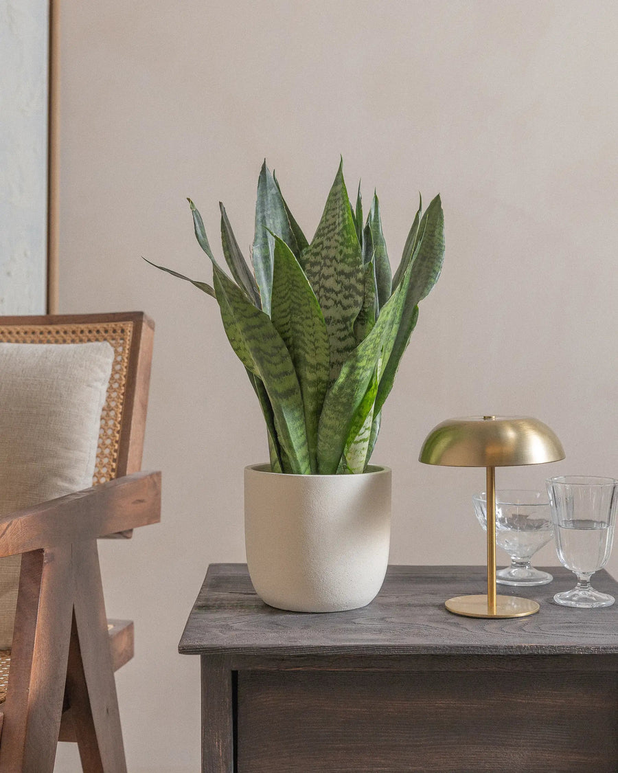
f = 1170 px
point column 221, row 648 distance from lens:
5 feet
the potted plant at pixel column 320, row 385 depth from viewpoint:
5 feet
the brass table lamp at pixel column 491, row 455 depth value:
5 feet
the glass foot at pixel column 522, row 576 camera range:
6 feet
